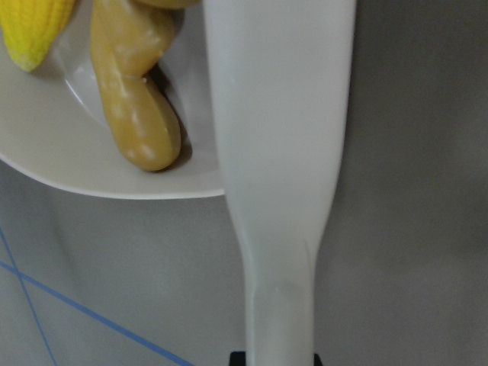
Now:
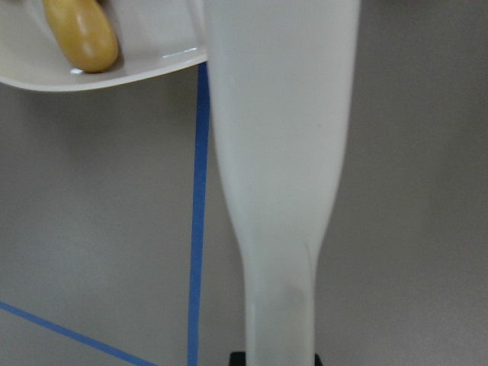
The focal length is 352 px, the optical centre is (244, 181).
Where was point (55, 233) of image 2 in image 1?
[108, 240]
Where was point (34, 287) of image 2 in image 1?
[102, 294]
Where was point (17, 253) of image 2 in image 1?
[82, 260]
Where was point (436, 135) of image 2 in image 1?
out of view
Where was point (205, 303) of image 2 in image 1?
hidden
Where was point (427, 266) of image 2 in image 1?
out of view
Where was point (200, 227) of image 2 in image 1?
hidden
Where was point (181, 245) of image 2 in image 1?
[231, 255]
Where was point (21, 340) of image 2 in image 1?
[102, 342]
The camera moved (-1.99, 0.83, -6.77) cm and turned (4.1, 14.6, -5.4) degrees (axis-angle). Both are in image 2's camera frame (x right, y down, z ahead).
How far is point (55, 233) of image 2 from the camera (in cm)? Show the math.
Same point in image 1: (108, 240)
Lens distortion: small
With the camera's turn undone = (108, 240) rotated by (-4.1, -14.6, 5.4) degrees = (-20, 257)
Parallax in x = -20 - 55 = -75 px
Pixels from centre = -20 - 244 = -264 px
Depth = (focal length * move right - pixels from centre * move ahead) / parallax = (352 * (-1.99) - (-264) * (-6.77)) / (-75) = (-700.48 - 1787.28) / (-75) = -2487.76 / (-75) = 33.2 cm
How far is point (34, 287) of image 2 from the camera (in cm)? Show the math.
Same point in image 1: (102, 294)
Lens distortion: small
With the camera's turn undone = (102, 294) rotated by (-4.1, -14.6, 5.4) degrees = (-37, 322)
Parallax in x = -37 - 34 = -71 px
Pixels from centre = -37 - 244 = -281 px
Depth = (focal length * move right - pixels from centre * move ahead) / parallax = (352 * (-1.99) - (-281) * (-6.77)) / (-71) = (-700.48 - 1902.37) / (-71) = -2602.85 / (-71) = 36.7 cm
